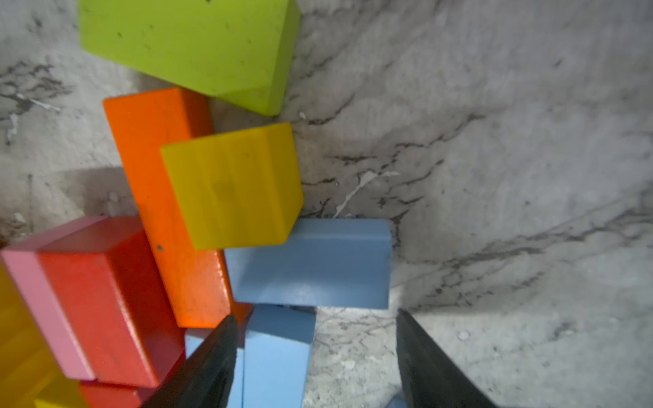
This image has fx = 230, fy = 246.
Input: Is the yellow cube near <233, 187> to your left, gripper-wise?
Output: Yes
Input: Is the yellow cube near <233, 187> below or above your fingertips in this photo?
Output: Above
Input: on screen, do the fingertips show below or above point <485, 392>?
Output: Above
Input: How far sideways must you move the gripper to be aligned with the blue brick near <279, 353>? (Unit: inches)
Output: Left by 0.7 in
